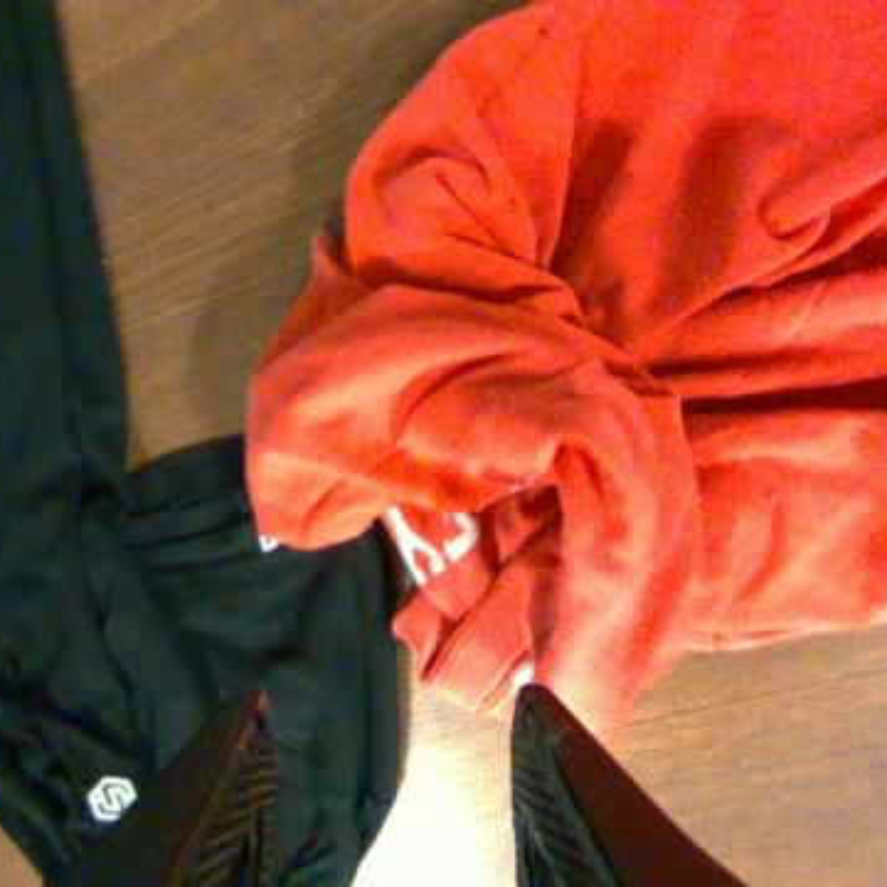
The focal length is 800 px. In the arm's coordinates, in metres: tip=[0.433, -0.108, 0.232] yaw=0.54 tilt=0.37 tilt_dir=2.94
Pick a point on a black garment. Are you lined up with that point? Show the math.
Black garment: at (55, 602)
Spot straight below the gripper: (536, 455)
Gap right in the image ≈ -0.225 m
Gap up in the image ≈ -0.099 m
Image right, in the arm's axes = (cos(yaw), sin(yaw)) = (cos(0.54), sin(0.54)) = (0.858, 0.514)
Image up, in the arm's axes = (-sin(yaw), cos(yaw)) = (-0.514, 0.858)
Move = gap right * image right + gap up * image up = -0.225 * (0.858, 0.514) + (-0.099) * (-0.514, 0.858) = (-0.142, -0.201) m
Target = tip + move = (0.433, -0.108) + (-0.142, -0.201) = (0.291, -0.309) m
Distance to move = sqrt((-0.142)^2 + (-0.201)^2) = 0.246 m
Lined up (within 0.02 m)? 0.246 >= 0.02, so no
